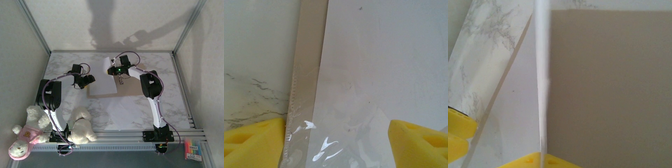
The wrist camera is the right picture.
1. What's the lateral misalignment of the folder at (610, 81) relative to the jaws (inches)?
right 2.0 in
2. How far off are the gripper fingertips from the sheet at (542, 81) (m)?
0.094 m
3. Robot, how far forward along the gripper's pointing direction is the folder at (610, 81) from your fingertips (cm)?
4.3 cm
